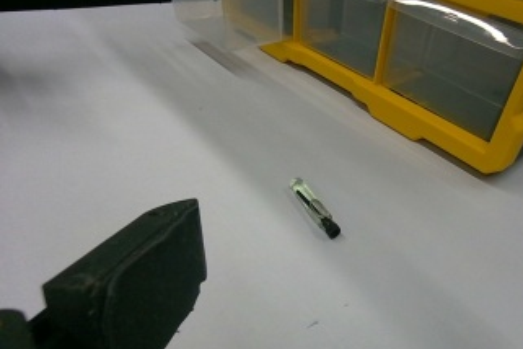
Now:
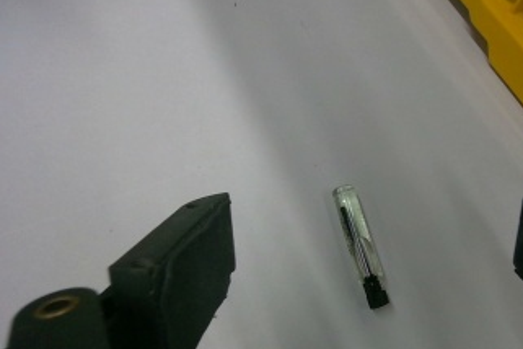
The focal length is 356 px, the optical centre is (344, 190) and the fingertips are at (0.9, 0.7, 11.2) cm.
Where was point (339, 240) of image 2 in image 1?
[299, 208]
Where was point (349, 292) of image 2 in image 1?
[312, 234]
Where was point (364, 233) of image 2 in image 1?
[314, 196]
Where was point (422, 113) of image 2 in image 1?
[337, 143]
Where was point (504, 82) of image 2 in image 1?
[384, 124]
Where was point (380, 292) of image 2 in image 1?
[334, 225]
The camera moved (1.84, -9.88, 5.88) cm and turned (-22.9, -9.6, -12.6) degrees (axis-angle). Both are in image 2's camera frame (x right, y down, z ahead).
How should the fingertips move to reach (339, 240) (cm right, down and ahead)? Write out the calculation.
Match in image 1: (299, 208)
Lens distortion: small
With the camera's turn undone = (299, 208) rotated by (22.9, 9.6, 12.6) degrees = (372, 57)
Shift in y = 57 - 240 = -183 px
Pixels from centre = 57 - 190 = -133 px
Depth = (focal length · move down - pixels from centre · move ahead) / shift = (356 · (-9.88) - (-133) · 5.88) / (-183) = (-3517.28 - (-782.04)) / (-183) = -2735.24 / (-183) = 14.9 cm
Right of the camera = (x - centre x) · depth / focal length = (339 - 344) · 14.9 / 356 = -0.2 cm
Down from the camera = (y - centre y) · depth / focal length = (240 - 190) · 14.9 / 356 = 2.1 cm
Offset = (right, down, depth) - fingertips = (-0.2, 2.1, 14.9) - (0.9, 0.7, 11.2) = (-1.1, 1.4, 3.7) cm
Is that point where the fingertips would close? no
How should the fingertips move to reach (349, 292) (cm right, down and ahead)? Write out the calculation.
Match in image 1: (312, 234)
Lens distortion: small
With the camera's turn undone = (312, 234) rotated by (22.9, 9.6, 12.6) degrees = (379, 88)
Shift in y = 88 - 292 = -204 px
Pixels from centre = 88 - 190 = -102 px
Depth = (focal length · move down - pixels from centre · move ahead) / shift = (356 · (-9.88) - (-102) · 5.88) / (-204) = (-3517.28 - (-599.76)) / (-204) = -2917.52 / (-204) = 14.3 cm
Right of the camera = (x - centre x) · depth / focal length = (349 - 344) · 14.3 / 356 = 0.2 cm
Down from the camera = (y - centre y) · depth / focal length = (292 - 190) · 14.3 / 356 = 4.1 cm
Offset = (right, down, depth) - fingertips = (0.2, 4.1, 14.3) - (0.9, 0.7, 11.2) = (-0.7, 3.4, 3.1) cm
Is that point where the fingertips would close? no
